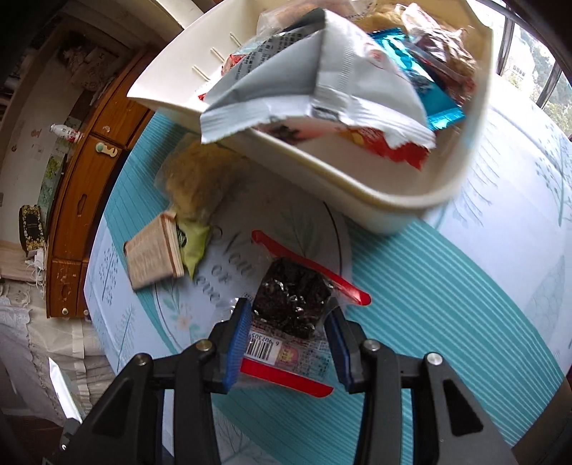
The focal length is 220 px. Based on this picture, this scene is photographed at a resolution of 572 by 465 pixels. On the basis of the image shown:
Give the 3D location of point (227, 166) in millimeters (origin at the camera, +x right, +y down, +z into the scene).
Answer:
(-48, -64, 162)

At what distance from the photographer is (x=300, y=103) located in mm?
60

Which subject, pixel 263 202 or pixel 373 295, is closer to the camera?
pixel 373 295

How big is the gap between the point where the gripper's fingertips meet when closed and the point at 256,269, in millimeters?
43

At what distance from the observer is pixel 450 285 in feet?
0.353

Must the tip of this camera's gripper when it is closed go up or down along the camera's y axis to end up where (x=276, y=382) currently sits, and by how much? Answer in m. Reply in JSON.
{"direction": "down", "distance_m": 0.052}

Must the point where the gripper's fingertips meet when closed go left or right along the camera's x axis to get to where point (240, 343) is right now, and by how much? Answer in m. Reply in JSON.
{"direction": "left", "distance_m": 0.022}

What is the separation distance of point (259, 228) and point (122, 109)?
727 mm

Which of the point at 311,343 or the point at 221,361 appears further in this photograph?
the point at 311,343

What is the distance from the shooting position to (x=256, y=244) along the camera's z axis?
162mm

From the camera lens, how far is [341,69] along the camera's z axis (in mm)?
53

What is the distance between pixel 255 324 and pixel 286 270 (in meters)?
0.038

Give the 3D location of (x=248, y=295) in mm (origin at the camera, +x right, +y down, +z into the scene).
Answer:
(-28, 36, 159)

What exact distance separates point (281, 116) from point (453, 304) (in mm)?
140

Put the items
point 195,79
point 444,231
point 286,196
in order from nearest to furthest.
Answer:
point 444,231 < point 286,196 < point 195,79

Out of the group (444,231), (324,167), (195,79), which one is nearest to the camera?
(324,167)

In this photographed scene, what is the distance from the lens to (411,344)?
0.369 ft

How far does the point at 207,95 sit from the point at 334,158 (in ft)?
0.310

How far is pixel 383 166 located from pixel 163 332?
0.251m

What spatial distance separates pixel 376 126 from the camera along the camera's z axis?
0.208ft

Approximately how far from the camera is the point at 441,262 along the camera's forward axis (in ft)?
0.369

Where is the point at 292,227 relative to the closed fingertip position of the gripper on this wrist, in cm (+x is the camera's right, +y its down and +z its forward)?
(0.3, -5.0, 2.3)

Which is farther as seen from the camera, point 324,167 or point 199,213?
point 199,213

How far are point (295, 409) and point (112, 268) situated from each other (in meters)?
0.316

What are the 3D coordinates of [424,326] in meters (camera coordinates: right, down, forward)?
(0.087, 0.050, 0.111)

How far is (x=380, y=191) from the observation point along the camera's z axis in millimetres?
129

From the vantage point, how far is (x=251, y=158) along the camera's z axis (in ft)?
0.550
